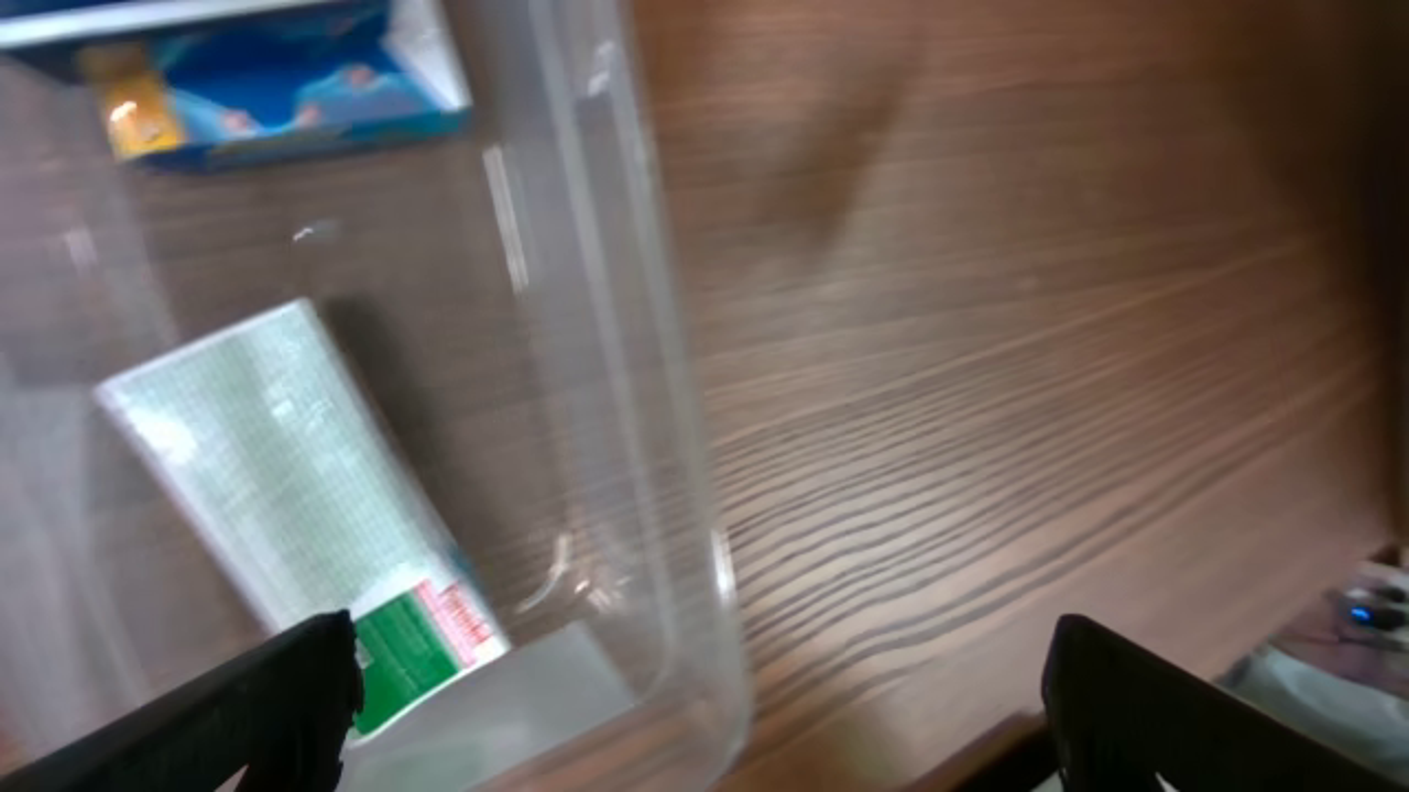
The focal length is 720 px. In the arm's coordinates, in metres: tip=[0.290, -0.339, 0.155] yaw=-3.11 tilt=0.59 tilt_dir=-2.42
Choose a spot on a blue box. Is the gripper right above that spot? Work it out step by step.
Blue box: at (289, 80)
Spot straight below the gripper: (475, 455)
Error right in the image ≈ -0.049 m
Error up in the image ≈ 0.104 m
Image right, in the arm's axes = (cos(yaw), sin(yaw)) = (cos(-3.11), sin(-3.11)) = (-1.000, -0.032)
Image up, in the arm's axes = (-sin(yaw), cos(yaw)) = (0.032, -1.000)
Move = error right × image right + error up × image up = -0.049 × (-1.000, -0.032) + 0.104 × (0.032, -1.000) = (0.052, -0.102) m
New position = tip + move = (0.290, -0.339) + (0.052, -0.102) = (0.342, -0.441) m
Length of the move = √(0.052² + (-0.102)²) = 0.114 m
Lined up (within 0.02 m)? 0.114 ≥ 0.02, so no
